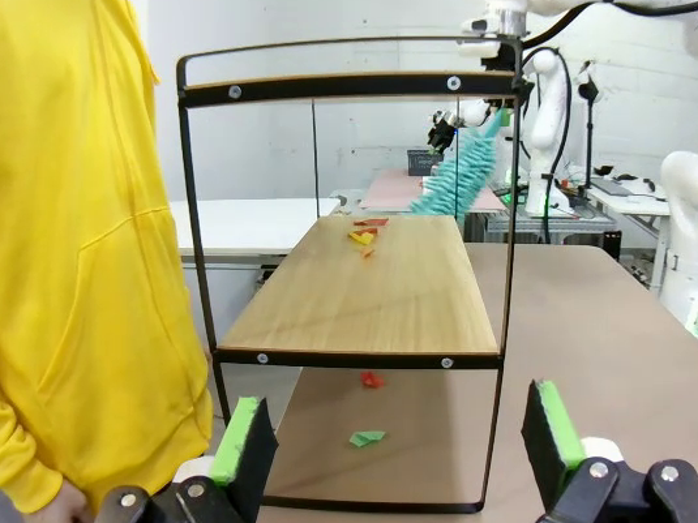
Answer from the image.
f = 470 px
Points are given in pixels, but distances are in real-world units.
The Euclidean distance from point (320,0) to point (617,394) measures 337 centimeters.
The depth of point (617,394) is 48 centimeters.
Measured point to point, point (602,408) and point (309,29) are 333 centimeters apart.
Going straight from point (35,326) to point (621,434) covers 59 centimeters.
The camera is separated from point (602,408) by 46 centimeters.
Point (35,326) has a depth from the camera of 36 centimeters.
Point (309,29) is more remote from the camera than point (621,434) by 274 centimeters.
Between point (557,0) and point (320,0), the nearer to the camera turns out to be point (557,0).
